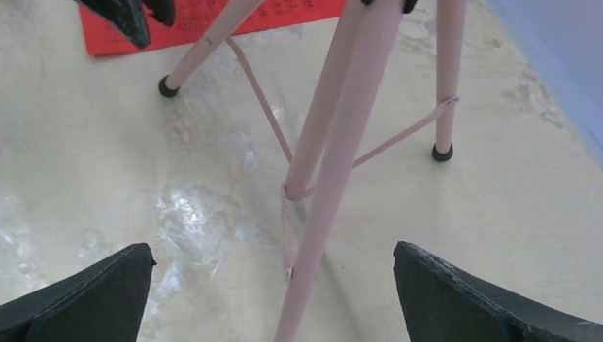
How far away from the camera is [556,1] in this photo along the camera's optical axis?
1.666 feet

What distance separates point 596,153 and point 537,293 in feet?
0.61

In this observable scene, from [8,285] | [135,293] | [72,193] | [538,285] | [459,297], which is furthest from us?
[538,285]

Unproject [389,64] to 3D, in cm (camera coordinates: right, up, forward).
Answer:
(9.7, 11.7, 48.5)

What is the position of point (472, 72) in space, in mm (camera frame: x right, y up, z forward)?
(193, 111, 500)

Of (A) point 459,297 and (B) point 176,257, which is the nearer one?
(A) point 459,297

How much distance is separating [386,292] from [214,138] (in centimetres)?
21.8

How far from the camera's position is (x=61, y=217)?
35.7cm

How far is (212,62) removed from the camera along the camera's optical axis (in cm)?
44.9

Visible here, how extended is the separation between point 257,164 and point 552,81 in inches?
14.29

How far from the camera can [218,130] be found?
0.42 m

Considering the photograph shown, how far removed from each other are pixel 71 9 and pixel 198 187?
24.9 cm

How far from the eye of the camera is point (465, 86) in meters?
0.49

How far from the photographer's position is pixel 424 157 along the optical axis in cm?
44.3

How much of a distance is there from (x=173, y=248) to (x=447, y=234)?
10.15 inches

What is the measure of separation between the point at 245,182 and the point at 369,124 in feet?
0.48

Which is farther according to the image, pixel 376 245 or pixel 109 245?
pixel 376 245

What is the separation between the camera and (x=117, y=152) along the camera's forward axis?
0.39 metres

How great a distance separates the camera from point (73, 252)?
347 mm

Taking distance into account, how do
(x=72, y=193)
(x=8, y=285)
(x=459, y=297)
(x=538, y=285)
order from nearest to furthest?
(x=459, y=297) → (x=8, y=285) → (x=72, y=193) → (x=538, y=285)

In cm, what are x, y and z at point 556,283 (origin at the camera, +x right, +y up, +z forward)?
(24.4, -10.8, 41.0)

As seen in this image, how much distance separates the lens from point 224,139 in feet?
1.36

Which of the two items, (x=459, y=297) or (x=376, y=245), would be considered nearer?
(x=459, y=297)
